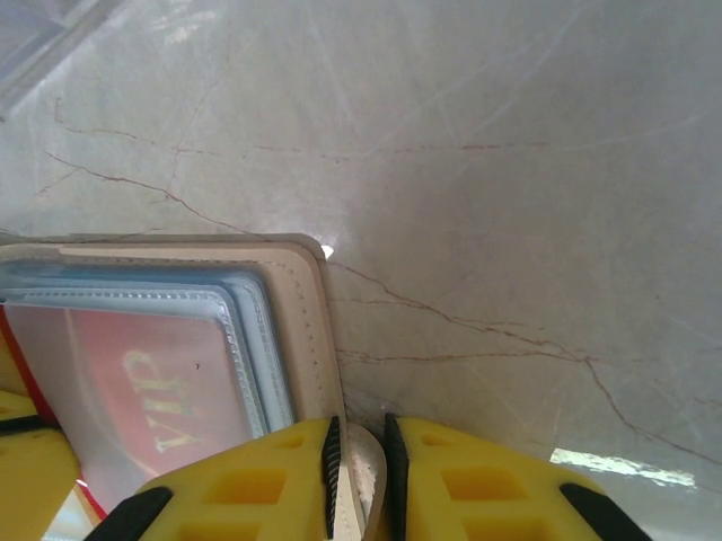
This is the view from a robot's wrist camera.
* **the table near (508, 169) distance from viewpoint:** 6.1 cm
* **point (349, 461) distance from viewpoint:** 9.5 cm
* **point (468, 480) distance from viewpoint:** 7.1 cm
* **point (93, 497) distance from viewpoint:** 12.6 cm
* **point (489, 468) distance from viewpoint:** 6.9 cm
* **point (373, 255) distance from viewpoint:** 7.4 cm
